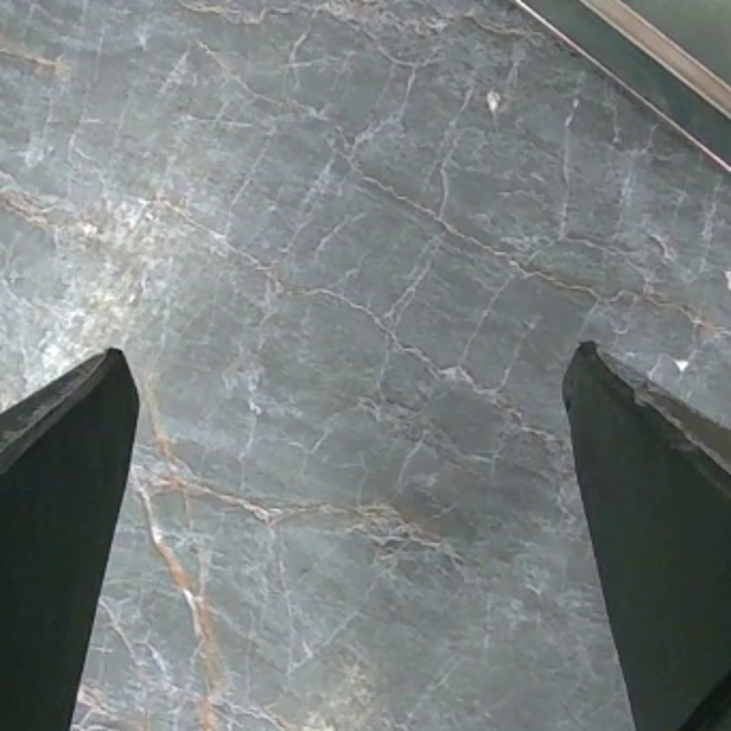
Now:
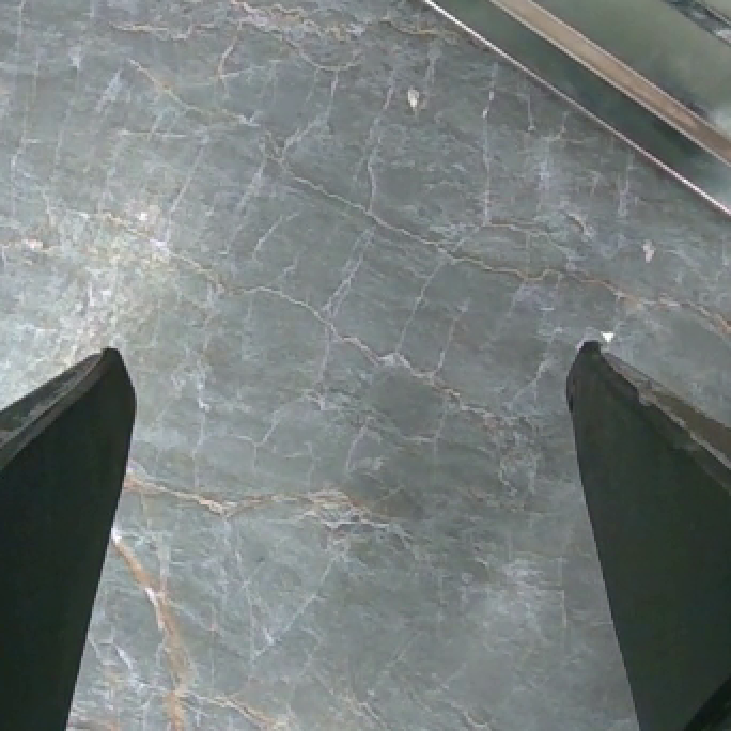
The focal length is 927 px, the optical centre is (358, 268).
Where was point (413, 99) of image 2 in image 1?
[493, 102]
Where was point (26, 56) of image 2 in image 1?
[91, 32]
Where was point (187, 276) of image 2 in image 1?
[245, 272]
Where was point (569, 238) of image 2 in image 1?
[648, 259]
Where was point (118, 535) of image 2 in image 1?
[159, 535]
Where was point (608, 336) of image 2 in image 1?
[682, 365]
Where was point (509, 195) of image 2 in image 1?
[588, 209]
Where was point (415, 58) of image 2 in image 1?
[498, 59]
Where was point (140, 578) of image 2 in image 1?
[178, 580]
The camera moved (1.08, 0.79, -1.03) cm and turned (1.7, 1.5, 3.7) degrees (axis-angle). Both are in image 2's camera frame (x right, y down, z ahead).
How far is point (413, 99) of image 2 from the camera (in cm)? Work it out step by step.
In image 1: (493, 102)
Lens distortion: small
With the camera's turn undone = (493, 102) rotated by (-1.7, -1.5, -3.7) degrees = (458, 123)
Parallax in x = 458 - 413 = 45 px
Pixels from centre = 458 - 358 = 100 px
Depth = (focal length · move right - pixels from centre · move ahead) / parallax = (927 · 1.08 - 100 · (-1.03)) / 45 = (1001.16 - (-103)) / 45 = 1104.16 / 45 = 24.5 cm
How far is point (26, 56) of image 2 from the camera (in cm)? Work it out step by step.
In image 1: (91, 32)
Lens distortion: small
With the camera's turn undone = (91, 32) rotated by (-1.7, -1.5, -3.7) degrees = (53, 78)
Parallax in x = 53 - 26 = 27 px
Pixels from centre = 53 - 358 = -305 px
Depth = (focal length · move right - pixels from centre · move ahead) / parallax = (927 · 1.08 - (-305) · (-1.03)) / 27 = (1001.16 - 314.15) / 27 = 687.01 / 27 = 25.4 cm
